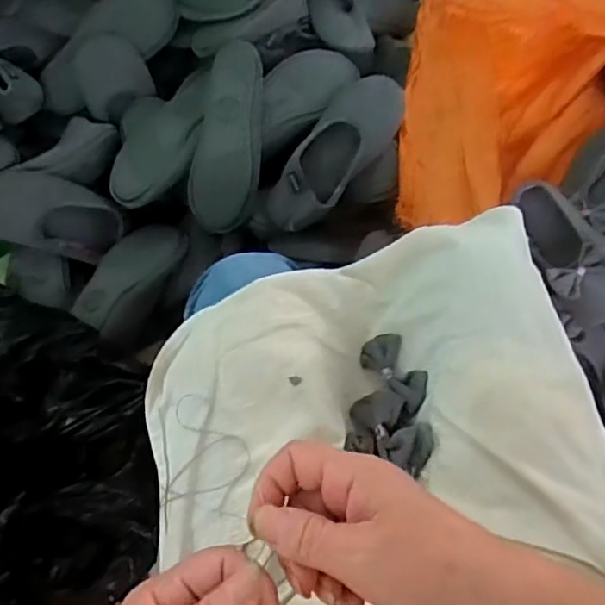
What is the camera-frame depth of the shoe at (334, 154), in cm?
85.6
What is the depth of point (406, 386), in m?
0.53
